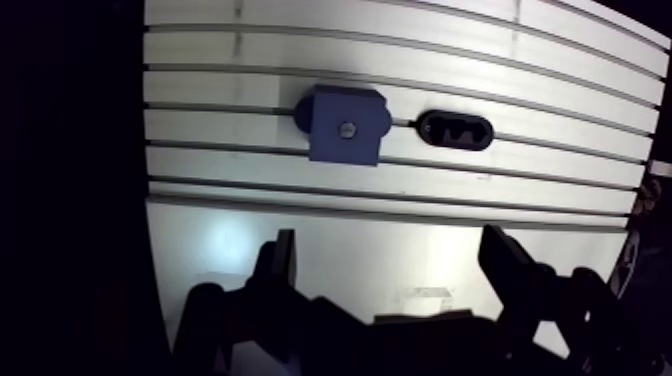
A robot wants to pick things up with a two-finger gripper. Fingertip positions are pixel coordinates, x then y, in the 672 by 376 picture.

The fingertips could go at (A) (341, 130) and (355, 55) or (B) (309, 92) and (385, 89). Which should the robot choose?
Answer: B

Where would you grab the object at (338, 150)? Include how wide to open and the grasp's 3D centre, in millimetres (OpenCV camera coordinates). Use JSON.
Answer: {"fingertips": [[305, 99], [386, 93]], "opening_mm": 90, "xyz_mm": [27, -105, 412]}

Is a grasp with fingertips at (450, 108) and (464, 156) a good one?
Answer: Yes

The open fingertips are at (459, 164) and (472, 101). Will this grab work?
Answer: Yes

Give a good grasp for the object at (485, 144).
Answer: [[452, 155], [460, 108]]

